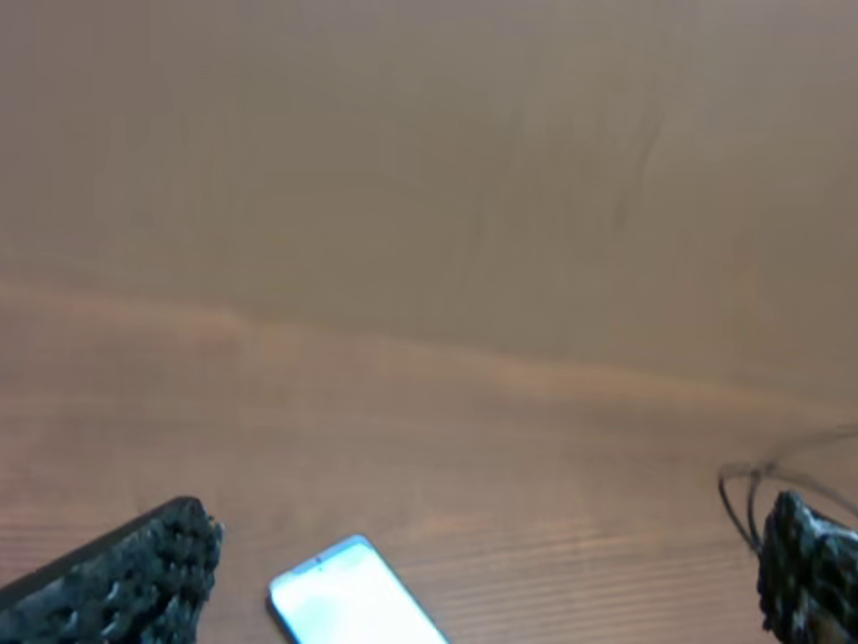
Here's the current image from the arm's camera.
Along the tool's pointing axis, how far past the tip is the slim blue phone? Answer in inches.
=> 7.1 inches
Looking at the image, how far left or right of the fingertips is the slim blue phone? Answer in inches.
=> 3.8 inches left
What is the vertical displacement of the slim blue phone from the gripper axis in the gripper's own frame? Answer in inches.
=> 9.8 inches down
